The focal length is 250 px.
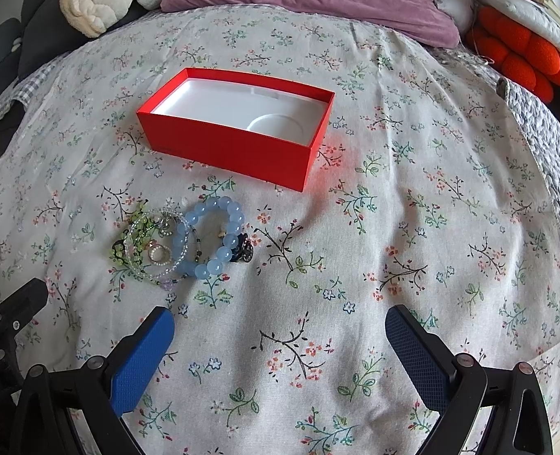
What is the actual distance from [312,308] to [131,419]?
0.546ft

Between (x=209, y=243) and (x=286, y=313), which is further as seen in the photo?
(x=209, y=243)

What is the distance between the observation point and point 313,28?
1.142ft

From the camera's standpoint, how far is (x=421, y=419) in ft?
0.413

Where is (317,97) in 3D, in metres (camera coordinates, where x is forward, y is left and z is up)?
(0.229, -0.038, 0.132)

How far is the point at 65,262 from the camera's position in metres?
0.181

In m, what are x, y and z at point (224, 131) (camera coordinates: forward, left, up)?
(0.193, 0.046, 0.079)

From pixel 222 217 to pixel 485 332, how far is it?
0.849ft

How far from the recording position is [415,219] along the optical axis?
213 mm

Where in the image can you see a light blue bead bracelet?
(214, 238)

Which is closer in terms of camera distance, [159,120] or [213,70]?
[159,120]

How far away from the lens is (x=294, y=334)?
16.2 centimetres

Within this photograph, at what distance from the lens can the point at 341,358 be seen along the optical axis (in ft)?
0.520

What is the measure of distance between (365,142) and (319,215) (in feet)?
0.379

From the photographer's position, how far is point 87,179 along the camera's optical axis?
0.225 meters

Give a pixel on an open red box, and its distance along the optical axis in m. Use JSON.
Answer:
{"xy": [235, 144], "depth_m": 0.202}

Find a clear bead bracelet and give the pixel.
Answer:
(153,243)

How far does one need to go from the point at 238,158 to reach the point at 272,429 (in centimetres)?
21.9

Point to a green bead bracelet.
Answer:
(129,238)

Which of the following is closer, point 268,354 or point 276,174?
point 268,354

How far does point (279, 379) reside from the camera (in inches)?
5.82
